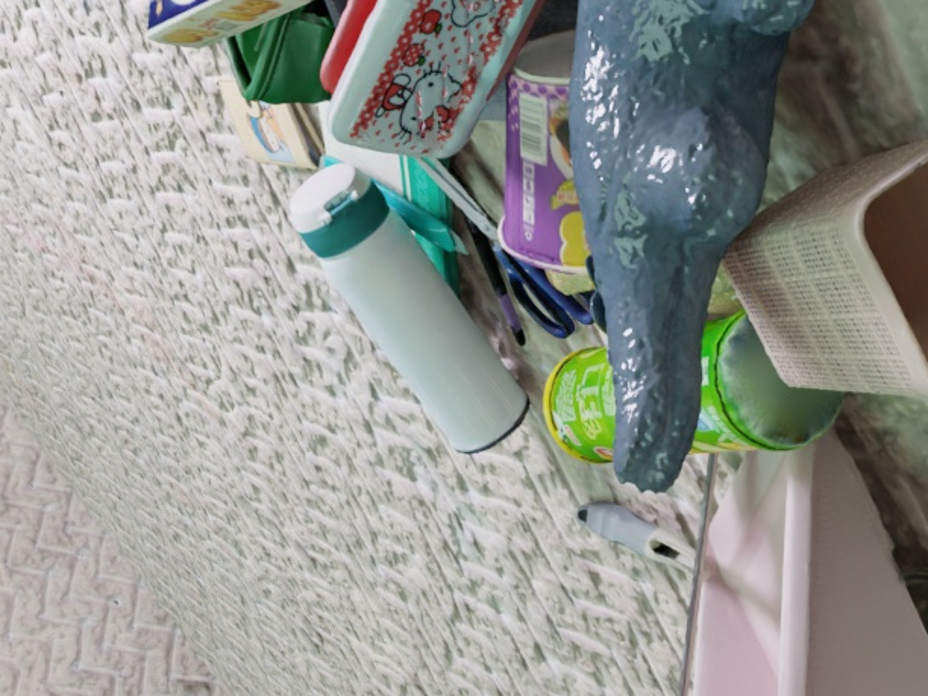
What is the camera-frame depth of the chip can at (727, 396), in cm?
74.9
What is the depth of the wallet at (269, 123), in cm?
111.3
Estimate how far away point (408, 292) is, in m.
0.933
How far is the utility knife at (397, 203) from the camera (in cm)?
97.6
